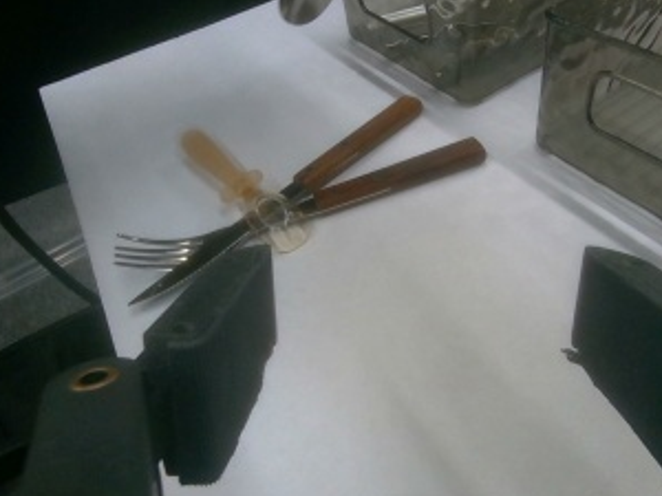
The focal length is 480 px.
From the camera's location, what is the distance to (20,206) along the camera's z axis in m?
1.379

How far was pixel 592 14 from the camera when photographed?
22.5cm

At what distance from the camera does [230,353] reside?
79mm

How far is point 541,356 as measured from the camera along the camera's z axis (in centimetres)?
18.6

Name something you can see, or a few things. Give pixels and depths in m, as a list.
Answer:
- pale utensil (228, 170): 0.294 m
- fork (248, 230): 0.262 m

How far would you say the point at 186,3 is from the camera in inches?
36.41

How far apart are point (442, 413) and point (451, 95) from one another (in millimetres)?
210

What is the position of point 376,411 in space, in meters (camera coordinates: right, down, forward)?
(0.018, 0.064, 0.188)

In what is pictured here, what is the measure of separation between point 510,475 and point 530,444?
0.044 feet

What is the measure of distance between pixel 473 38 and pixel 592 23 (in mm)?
64

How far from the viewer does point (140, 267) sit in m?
0.269

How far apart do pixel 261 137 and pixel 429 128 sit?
0.111 m

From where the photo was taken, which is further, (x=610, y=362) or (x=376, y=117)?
(x=376, y=117)

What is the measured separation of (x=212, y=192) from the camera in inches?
11.71

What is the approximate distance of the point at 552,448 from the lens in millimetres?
164

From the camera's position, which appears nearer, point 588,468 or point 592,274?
point 592,274

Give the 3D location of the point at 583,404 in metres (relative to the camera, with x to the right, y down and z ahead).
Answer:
(0.094, 0.059, 0.170)

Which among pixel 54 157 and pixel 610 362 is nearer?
pixel 610 362
